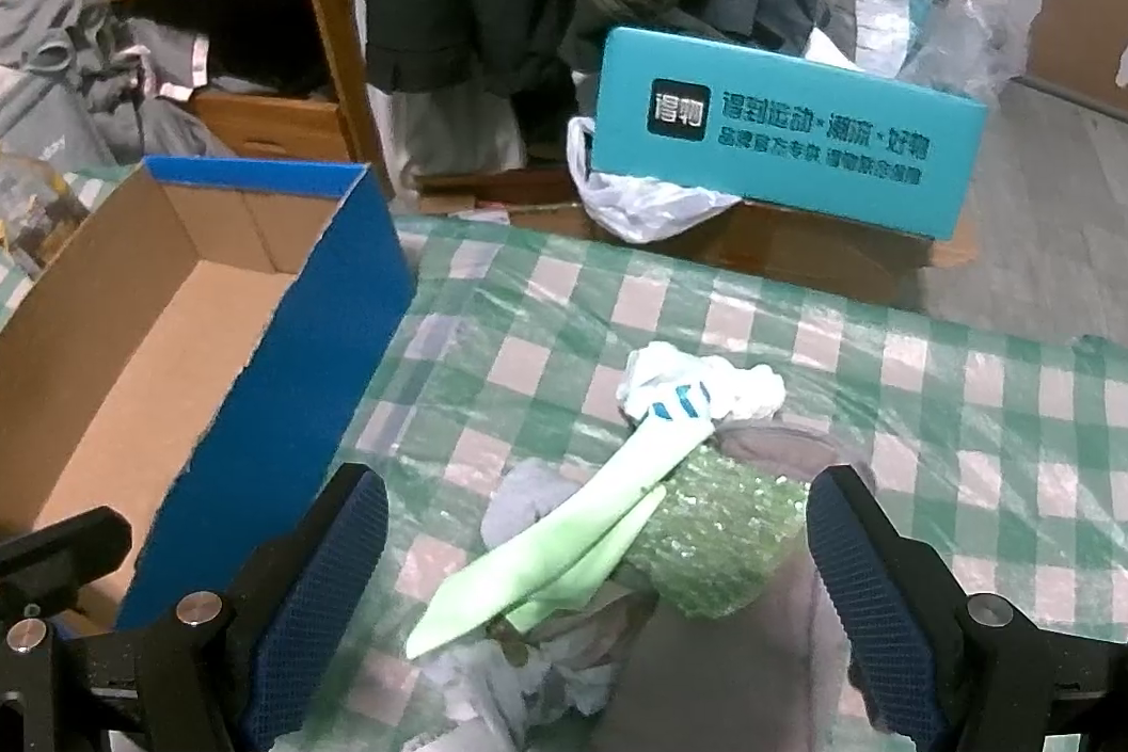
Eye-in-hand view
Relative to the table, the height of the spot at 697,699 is 15 mm.
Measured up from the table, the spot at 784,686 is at 16 mm.
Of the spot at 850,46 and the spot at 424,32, the spot at 424,32 is lower.
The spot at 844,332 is 0 mm above the table.
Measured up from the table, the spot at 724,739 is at 15 mm.
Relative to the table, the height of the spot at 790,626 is 18 mm.
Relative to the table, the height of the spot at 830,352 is 0 mm.
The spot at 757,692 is 16 mm above the table.
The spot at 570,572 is 25 mm above the table.
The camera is 332 mm above the table.
